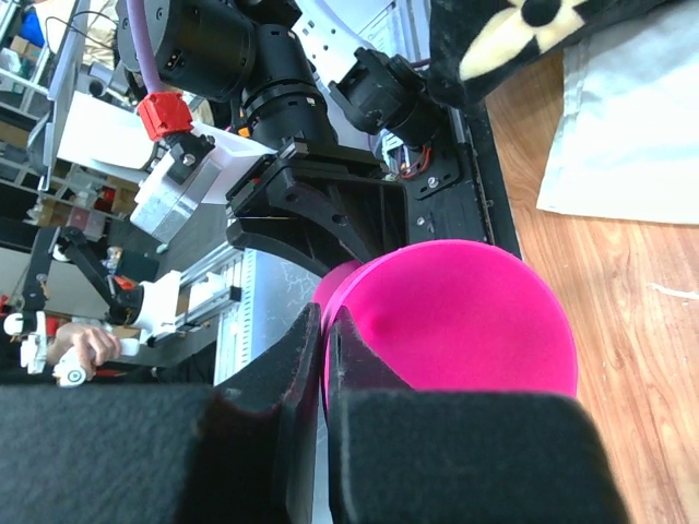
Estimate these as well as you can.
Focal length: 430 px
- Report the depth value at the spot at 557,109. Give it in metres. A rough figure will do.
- 0.44 metres.
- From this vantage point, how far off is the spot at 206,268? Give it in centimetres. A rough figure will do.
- 95 centimetres.
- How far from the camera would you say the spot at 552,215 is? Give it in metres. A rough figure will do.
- 0.41 metres.
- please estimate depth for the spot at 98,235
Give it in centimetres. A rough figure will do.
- 468 centimetres.
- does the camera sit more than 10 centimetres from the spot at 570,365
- Yes.
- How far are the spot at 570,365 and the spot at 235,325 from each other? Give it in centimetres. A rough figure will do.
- 73 centimetres.
